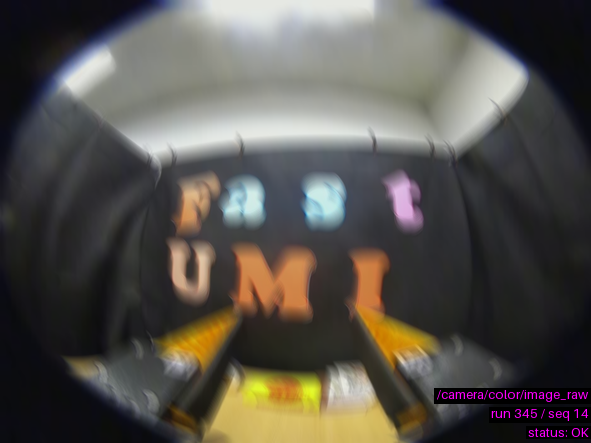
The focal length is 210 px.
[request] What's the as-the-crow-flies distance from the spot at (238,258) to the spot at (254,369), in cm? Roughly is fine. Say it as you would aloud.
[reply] Sixty-two centimetres.
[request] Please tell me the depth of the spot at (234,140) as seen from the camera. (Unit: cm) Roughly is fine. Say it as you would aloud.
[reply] One hundred fifty-five centimetres.
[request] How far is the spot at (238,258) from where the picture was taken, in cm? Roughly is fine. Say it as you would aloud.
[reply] Ninety centimetres.
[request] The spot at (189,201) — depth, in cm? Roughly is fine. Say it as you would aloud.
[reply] One hundred ten centimetres.
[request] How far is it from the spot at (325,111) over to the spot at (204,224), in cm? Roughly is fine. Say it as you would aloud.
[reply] One hundred fifty-six centimetres.
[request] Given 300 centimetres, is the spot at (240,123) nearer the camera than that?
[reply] Yes.
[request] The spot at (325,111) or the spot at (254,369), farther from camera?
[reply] The spot at (325,111).
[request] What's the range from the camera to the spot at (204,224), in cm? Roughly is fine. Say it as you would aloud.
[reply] One hundred two centimetres.
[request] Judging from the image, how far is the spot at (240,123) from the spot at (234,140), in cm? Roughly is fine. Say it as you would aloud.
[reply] Twenty-six centimetres.
